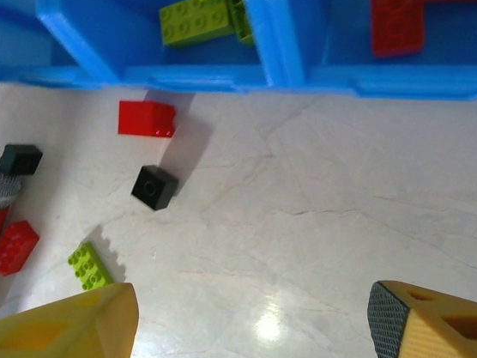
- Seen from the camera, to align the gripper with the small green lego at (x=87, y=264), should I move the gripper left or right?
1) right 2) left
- 2
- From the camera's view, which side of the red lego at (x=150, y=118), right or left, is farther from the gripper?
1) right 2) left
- 2
